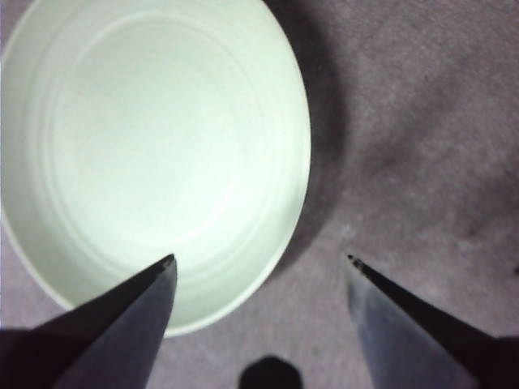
the green plate at x=146, y=146 in-plane gripper correction (centimetres; positive means right and down):
[-6.9, -2.1]
the green plate at x=146, y=146 ahead of fingertips along the gripper's pointing direction (centimetres):
9.2
